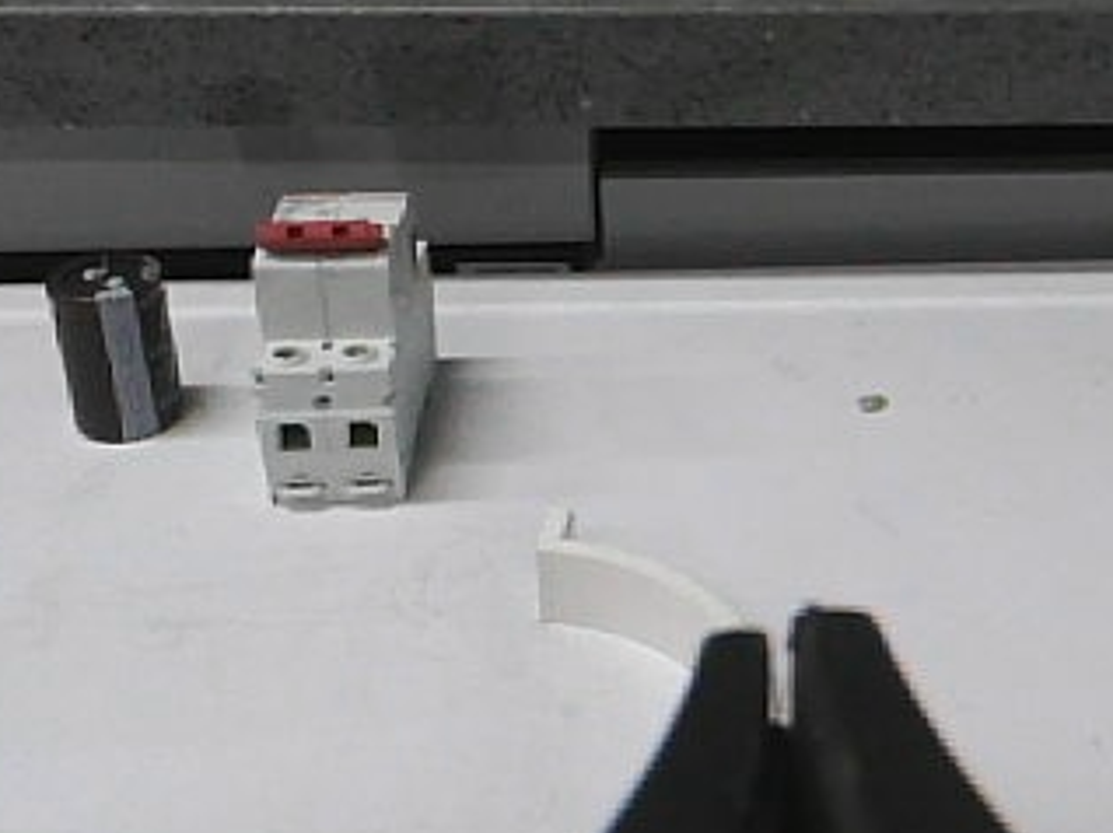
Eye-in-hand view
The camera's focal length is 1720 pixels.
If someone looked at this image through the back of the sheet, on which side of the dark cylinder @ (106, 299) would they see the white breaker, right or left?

left

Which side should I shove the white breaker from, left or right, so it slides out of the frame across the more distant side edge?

left

